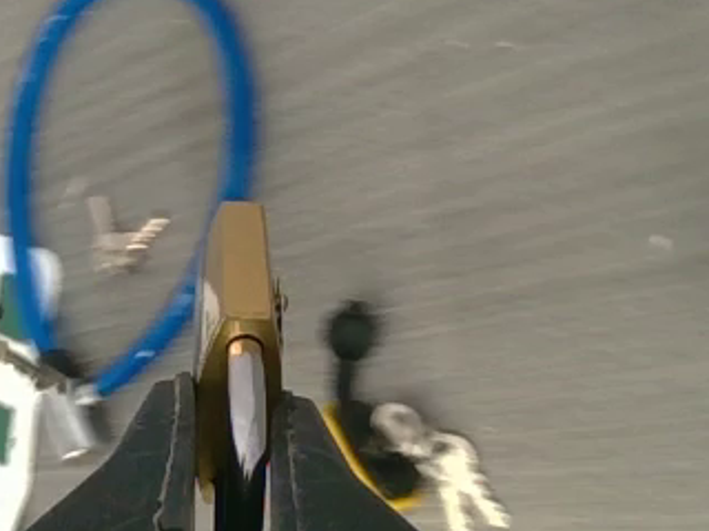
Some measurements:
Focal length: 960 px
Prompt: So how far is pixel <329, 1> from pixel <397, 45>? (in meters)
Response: About 0.043 meters.

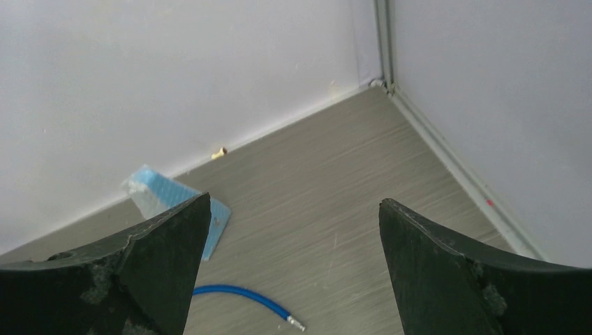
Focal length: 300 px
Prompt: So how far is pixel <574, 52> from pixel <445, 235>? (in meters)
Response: About 0.310 meters.

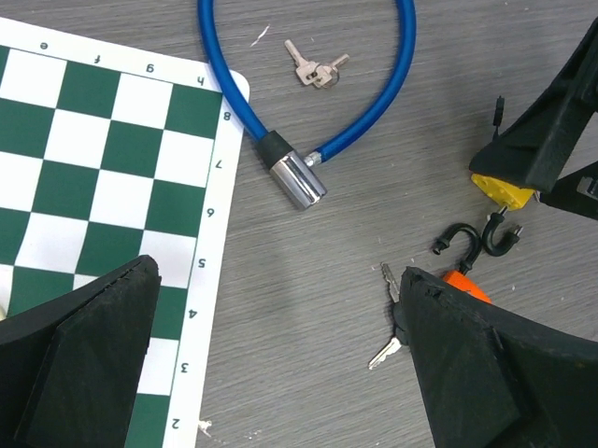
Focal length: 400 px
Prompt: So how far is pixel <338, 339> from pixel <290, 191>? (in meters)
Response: About 0.116 meters.

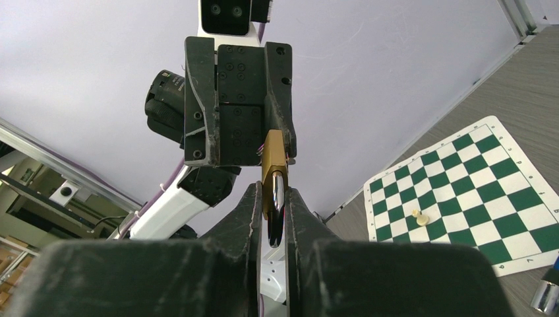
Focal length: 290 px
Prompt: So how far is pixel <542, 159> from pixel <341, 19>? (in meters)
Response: About 0.483 meters.

